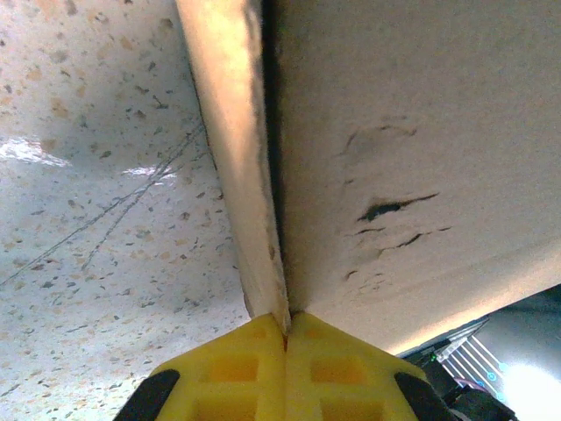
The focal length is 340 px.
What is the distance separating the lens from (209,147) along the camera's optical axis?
0.327 ft

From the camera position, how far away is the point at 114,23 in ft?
0.227

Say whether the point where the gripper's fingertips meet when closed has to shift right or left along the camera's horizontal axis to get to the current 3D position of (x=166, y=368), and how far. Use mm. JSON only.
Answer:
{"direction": "left", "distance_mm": 23}

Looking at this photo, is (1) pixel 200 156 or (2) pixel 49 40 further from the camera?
(1) pixel 200 156

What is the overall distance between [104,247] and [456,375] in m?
0.955

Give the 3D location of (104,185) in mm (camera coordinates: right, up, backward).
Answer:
(-47, 7, -91)

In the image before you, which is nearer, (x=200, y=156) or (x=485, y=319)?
(x=200, y=156)

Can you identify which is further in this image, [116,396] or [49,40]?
[116,396]

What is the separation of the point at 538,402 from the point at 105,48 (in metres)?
0.970

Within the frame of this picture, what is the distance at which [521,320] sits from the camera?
73.9 cm

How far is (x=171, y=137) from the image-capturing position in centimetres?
9.2

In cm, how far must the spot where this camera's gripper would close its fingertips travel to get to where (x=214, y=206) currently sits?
4.8

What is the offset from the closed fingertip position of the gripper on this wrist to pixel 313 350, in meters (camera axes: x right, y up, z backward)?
(0.006, 0.005, 0.023)

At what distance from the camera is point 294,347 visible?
0.071 meters

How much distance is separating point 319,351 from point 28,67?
8.2 centimetres

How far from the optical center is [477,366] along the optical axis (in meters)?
0.794

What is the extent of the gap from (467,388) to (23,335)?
62.6 centimetres

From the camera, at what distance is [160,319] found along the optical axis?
0.464 ft

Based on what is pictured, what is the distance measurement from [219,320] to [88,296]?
68mm

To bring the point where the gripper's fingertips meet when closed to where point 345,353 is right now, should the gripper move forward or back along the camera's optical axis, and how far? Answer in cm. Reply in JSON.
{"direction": "back", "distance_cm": 2.3}

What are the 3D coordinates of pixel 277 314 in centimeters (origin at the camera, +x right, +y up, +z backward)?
(-0.1, -2.5, -8.3)

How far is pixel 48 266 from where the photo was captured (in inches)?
3.85

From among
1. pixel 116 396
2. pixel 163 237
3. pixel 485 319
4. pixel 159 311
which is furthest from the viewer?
pixel 485 319

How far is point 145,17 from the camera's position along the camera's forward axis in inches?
2.80

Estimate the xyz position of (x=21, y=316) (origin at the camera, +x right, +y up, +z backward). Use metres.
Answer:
(-0.080, -0.033, -0.104)

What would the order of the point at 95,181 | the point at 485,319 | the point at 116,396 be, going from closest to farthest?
the point at 95,181 → the point at 116,396 → the point at 485,319
